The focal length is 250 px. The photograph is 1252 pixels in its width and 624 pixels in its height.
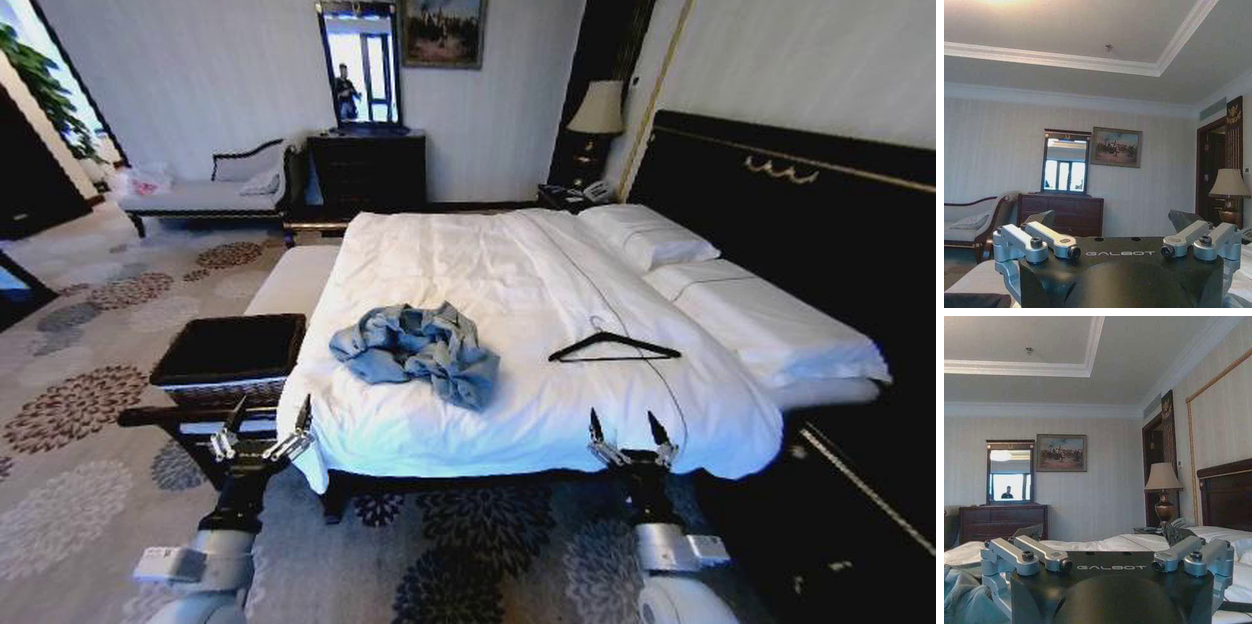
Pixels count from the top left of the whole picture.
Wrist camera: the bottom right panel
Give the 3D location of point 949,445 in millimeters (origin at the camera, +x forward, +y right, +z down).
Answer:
(3743, -2268, -368)

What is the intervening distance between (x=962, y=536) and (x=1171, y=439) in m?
2.927

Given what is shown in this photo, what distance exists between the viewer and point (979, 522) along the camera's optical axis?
10.626ft

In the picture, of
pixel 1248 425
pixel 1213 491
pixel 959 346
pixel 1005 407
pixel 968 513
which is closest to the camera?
pixel 1248 425

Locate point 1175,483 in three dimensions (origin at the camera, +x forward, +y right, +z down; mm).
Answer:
(2698, 822, 141)

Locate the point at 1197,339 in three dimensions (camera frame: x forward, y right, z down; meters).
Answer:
(2.474, 0.969, -1.279)

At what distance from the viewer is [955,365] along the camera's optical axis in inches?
114.81

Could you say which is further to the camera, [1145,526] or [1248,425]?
[1145,526]

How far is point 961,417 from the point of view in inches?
150.40

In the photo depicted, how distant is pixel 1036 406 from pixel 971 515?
75.48 inches

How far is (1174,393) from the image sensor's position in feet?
10.076

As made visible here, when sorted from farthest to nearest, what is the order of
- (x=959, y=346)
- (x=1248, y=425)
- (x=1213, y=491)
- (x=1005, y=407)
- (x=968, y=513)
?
(x=1005, y=407)
(x=968, y=513)
(x=959, y=346)
(x=1213, y=491)
(x=1248, y=425)

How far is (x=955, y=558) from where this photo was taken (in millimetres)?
1371

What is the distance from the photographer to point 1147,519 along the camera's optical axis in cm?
398.4

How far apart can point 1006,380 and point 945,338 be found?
808mm

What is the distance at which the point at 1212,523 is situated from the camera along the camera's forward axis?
7.314 ft

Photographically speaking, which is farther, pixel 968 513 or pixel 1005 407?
pixel 1005 407

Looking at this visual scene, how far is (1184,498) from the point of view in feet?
9.191

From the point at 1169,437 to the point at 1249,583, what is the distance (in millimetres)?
2533

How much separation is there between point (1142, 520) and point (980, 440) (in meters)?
2.837

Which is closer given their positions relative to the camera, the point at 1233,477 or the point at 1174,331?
the point at 1233,477

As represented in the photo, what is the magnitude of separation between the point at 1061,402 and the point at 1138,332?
1.873 meters

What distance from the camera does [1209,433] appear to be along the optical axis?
7.619 feet
